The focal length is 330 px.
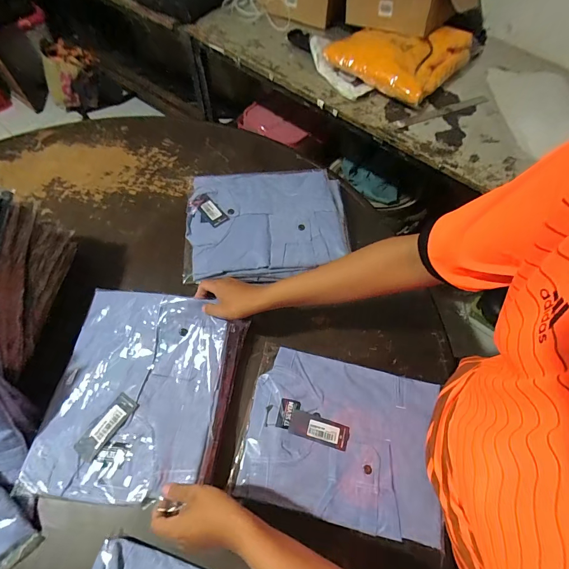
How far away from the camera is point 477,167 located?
0.78 m

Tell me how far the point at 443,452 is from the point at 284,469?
23.8 cm

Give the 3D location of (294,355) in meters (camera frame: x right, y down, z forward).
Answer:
(0.019, 0.132, 0.613)

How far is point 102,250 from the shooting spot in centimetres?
74.5

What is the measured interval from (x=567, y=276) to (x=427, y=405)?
392 mm

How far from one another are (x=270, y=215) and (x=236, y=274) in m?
0.15

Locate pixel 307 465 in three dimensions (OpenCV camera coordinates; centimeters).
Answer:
(3.6, 28.9, 52.5)

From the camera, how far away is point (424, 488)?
0.51 meters

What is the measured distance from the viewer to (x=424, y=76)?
89.3 cm

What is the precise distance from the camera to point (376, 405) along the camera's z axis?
575 mm

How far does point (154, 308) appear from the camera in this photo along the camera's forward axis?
22.83 inches

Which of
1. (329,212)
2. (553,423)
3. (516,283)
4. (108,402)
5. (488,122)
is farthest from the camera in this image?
(488,122)

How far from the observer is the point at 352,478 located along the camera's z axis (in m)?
0.52

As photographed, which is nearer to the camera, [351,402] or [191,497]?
[191,497]

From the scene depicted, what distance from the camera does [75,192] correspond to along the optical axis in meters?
0.81

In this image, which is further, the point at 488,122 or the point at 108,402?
the point at 488,122

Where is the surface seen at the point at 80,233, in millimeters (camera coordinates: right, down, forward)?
(-446, -111, 719)

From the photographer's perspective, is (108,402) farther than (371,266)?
Yes

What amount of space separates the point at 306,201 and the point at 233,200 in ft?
0.53

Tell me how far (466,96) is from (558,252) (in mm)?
869

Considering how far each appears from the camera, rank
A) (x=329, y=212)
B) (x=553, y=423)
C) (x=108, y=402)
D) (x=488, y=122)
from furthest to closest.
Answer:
(x=488, y=122), (x=329, y=212), (x=108, y=402), (x=553, y=423)

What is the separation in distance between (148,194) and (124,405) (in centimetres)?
51.0

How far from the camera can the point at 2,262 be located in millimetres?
504
